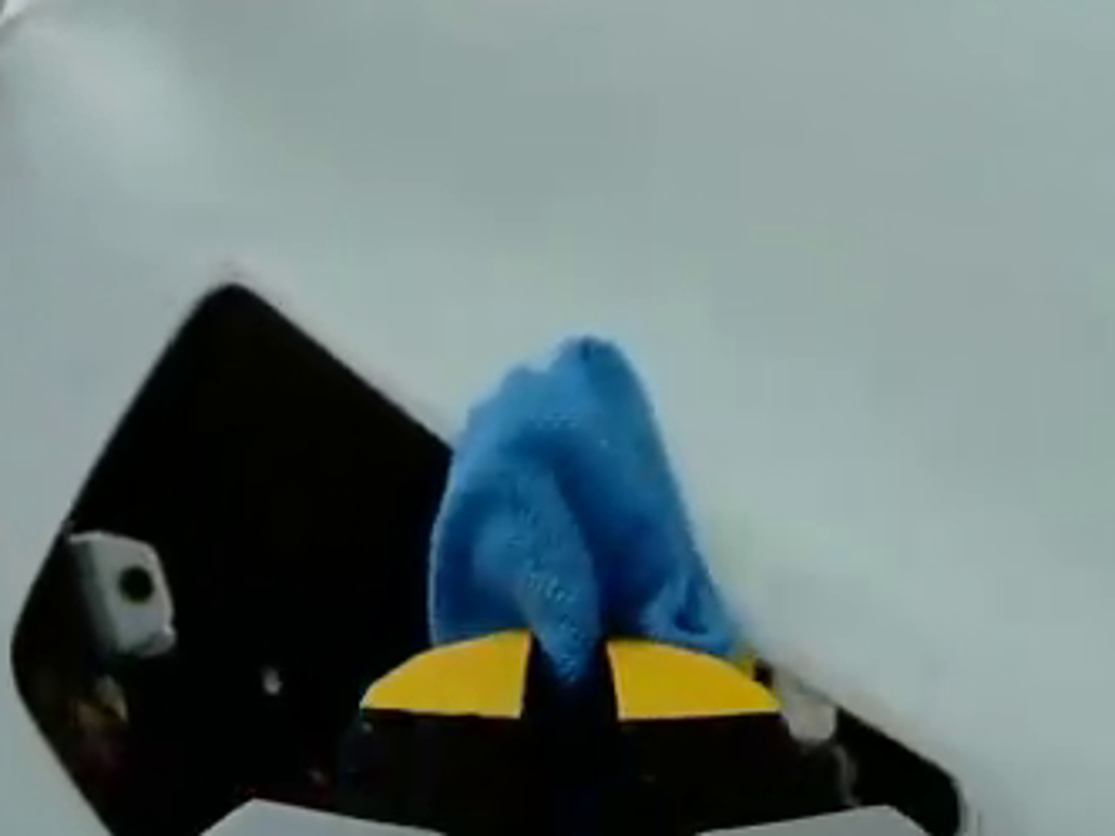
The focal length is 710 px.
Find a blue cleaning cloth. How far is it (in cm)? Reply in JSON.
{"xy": [565, 542], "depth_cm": 11.5}
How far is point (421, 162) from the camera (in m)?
0.188
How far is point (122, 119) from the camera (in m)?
0.243
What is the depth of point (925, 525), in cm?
12.4
